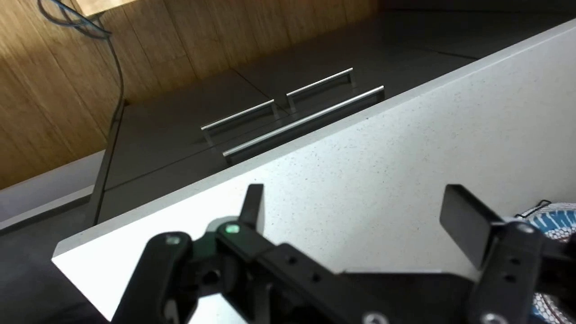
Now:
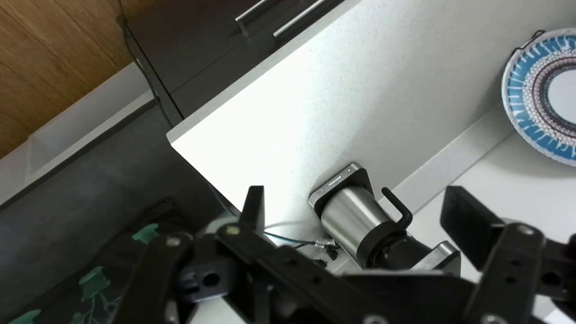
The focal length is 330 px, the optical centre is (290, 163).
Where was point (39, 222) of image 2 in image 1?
out of view
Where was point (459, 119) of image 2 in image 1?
hidden
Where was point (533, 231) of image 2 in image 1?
on the gripper
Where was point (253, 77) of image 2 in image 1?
[179, 197]
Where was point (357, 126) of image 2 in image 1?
hidden
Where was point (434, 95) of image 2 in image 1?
[417, 250]
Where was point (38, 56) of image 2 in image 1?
[33, 120]
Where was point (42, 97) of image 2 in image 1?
[22, 159]
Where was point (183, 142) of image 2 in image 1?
[69, 259]
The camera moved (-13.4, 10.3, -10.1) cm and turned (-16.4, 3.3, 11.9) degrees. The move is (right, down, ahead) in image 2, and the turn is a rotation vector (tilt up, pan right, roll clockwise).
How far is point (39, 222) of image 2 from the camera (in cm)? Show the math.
In image 1: out of view, so can't triangulate
Estimated depth ~ 92.5 cm
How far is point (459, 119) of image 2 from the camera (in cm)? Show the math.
In image 1: hidden, so can't triangulate
Estimated depth ~ 107.4 cm
